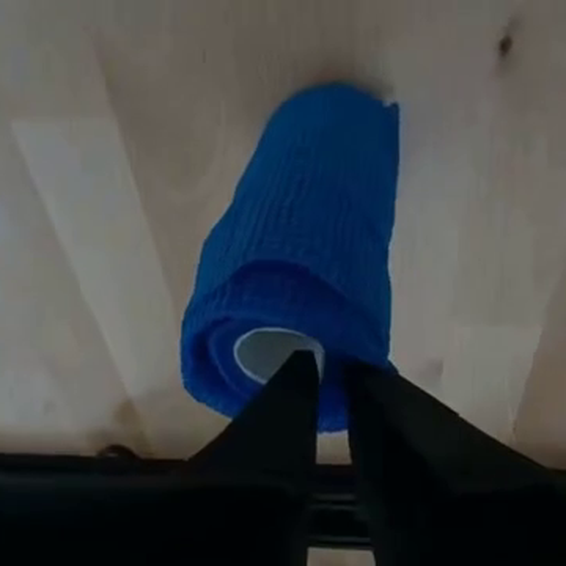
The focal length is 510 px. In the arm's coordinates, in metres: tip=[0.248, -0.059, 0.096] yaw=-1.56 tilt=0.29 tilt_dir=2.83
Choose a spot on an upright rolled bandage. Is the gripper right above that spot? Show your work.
Upright rolled bandage: pixel (297, 253)
Where the gripper would land: (337, 180)
Gap right in the image: about -0.009 m
Gap up in the image: about 0.025 m, after correcting for the viewing angle (in raw pixels, the point is below the landing spot)
Image right, in the arm's axes = (cos(yaw), sin(yaw)) = (cos(-1.56), sin(-1.56)) = (0.011, -1.000)
Image up, in the arm's axes = (-sin(yaw), cos(yaw)) = (1.000, 0.011)
Move = gap right * image right + gap up * image up = -0.009 * (0.011, -1.000) + 0.025 * (1.000, 0.011) = (0.025, 0.009) m
Target = tip + move = (0.248, -0.059) + (0.025, 0.009) = (0.273, -0.050) m
Length of the move = sqrt(0.025^2 + 0.009^2) = 0.027 m
Lined up (within 0.02 m)? 0.027 >= 0.02, so no
